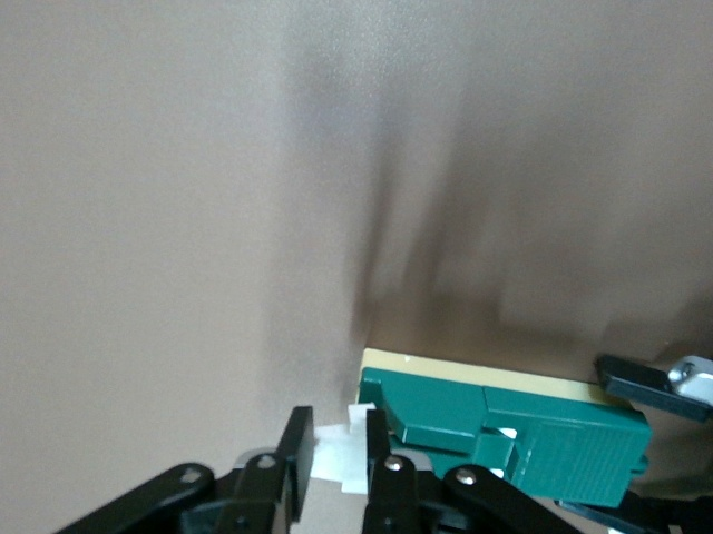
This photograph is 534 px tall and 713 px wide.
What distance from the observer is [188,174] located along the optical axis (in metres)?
0.182

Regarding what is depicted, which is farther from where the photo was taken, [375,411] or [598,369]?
[598,369]

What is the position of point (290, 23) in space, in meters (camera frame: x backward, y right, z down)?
(-0.159, -0.026, -0.091)

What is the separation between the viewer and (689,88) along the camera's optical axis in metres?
0.153

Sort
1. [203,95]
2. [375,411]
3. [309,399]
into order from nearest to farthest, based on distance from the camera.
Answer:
[375,411]
[203,95]
[309,399]

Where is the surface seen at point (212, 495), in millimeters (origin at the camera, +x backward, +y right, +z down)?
(-109, -37, 58)

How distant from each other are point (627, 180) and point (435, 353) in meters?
0.106

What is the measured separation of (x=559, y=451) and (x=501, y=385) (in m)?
0.034

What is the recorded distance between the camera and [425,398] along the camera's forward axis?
0.175 meters

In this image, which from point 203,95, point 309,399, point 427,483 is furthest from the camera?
point 309,399

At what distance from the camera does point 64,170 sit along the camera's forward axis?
18.7cm

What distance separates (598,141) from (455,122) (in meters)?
0.055

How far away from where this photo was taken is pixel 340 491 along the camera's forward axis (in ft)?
0.770

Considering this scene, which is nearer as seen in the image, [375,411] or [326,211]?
[375,411]

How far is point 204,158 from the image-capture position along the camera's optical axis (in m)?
0.179

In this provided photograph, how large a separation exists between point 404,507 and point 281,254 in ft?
0.402

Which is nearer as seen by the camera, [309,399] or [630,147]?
[630,147]

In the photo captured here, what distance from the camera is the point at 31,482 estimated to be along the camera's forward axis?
0.840ft

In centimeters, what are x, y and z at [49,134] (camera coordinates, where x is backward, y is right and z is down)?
(-18.2, -13.2, -5.7)

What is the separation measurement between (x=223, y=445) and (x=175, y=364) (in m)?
0.053

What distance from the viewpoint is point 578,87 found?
15.6cm

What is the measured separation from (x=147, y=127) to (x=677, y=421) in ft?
0.891

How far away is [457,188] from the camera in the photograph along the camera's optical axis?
0.173m
